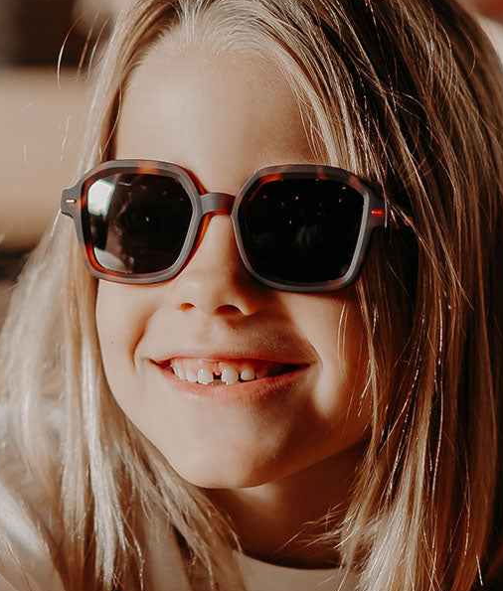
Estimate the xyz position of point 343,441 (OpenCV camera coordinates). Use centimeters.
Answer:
(6, 10, 88)

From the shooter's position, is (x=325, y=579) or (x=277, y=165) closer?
(x=277, y=165)

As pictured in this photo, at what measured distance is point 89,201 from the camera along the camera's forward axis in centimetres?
86

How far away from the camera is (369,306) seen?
85cm

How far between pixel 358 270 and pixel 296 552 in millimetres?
278

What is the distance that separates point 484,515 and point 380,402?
12cm

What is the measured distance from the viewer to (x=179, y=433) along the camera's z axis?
85 cm

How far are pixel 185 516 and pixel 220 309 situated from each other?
195 mm

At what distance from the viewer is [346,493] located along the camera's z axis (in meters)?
0.98

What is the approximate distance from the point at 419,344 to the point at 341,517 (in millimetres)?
165

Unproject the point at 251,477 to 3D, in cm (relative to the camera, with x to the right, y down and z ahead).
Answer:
(0, 12, 84)

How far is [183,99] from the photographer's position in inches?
33.4

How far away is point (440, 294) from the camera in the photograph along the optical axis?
87 cm

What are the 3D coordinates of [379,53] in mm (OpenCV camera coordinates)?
(84, -160, 874)

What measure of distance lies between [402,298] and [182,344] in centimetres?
16

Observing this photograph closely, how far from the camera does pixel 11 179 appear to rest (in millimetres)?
2441

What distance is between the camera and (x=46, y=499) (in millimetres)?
895

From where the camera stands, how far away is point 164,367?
871 millimetres

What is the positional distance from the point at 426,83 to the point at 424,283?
13 centimetres

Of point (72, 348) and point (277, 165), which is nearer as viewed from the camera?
point (277, 165)
